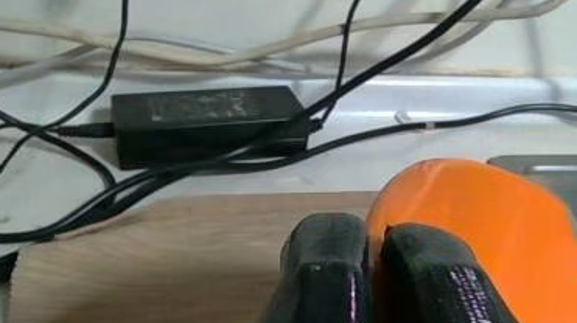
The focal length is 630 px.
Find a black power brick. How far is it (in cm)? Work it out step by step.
Pixel: (202, 123)
Edges: (114, 132), (310, 121)
Size in pixels = √((310 - 114)² + (132 - 121)²) = 196 px
Real size ≈ 13.2 cm
Distance = focal length · real size / size in pixels = 630 · 13.2 / 196 = 42.4 cm
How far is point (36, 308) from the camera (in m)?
0.29
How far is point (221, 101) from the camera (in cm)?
44.2
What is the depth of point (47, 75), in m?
0.43
